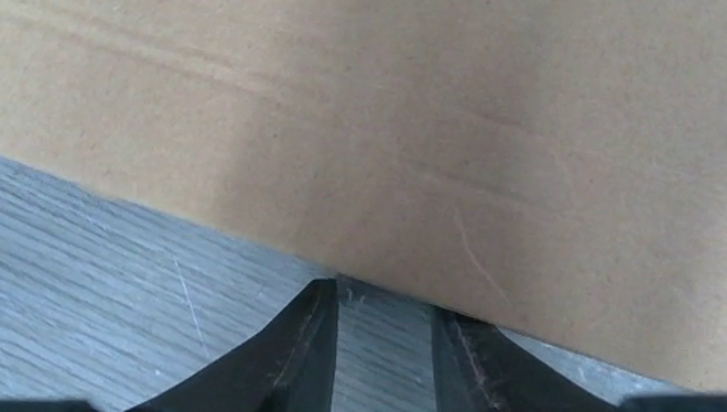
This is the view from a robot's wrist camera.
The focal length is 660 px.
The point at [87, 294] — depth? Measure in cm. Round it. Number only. 16
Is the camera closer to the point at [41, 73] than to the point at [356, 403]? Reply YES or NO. YES
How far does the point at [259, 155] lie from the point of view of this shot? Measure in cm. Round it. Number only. 12
